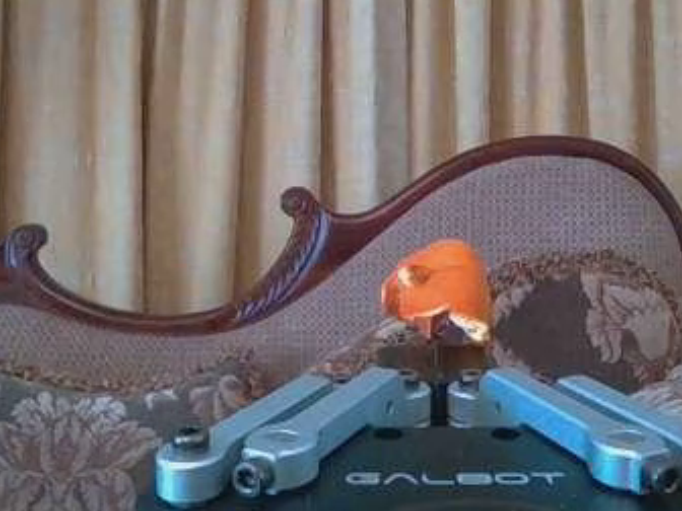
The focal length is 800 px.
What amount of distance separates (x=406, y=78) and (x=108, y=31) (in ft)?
2.680

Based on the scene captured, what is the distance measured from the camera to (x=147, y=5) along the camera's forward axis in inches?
83.75

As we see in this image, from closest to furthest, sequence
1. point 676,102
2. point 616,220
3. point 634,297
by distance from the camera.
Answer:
point 634,297, point 616,220, point 676,102

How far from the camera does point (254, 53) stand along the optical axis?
2.138 metres

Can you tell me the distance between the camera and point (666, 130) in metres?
2.090

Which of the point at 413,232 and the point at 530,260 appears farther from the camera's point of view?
the point at 413,232

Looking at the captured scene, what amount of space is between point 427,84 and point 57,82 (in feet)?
3.310

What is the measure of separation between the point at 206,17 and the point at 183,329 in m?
0.938

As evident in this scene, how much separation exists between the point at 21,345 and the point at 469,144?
3.914ft

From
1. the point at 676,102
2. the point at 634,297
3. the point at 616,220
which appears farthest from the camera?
the point at 676,102

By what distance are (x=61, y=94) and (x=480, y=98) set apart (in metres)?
1.141

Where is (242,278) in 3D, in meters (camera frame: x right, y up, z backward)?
(-0.267, -0.059, -2.225)

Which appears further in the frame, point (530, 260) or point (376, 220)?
point (376, 220)

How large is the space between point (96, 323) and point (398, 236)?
0.640 m

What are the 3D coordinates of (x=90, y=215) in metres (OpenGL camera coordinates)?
(-0.682, 0.113, -2.217)

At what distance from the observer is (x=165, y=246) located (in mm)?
2215

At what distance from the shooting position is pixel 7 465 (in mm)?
1387

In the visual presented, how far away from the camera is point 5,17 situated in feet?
7.100

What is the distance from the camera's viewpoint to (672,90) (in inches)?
81.64

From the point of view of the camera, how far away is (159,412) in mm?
1435

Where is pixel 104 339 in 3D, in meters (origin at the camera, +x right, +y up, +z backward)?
(-0.466, -0.163, -1.629)

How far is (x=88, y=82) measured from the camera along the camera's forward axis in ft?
7.122

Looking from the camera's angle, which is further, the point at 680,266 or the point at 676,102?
the point at 676,102
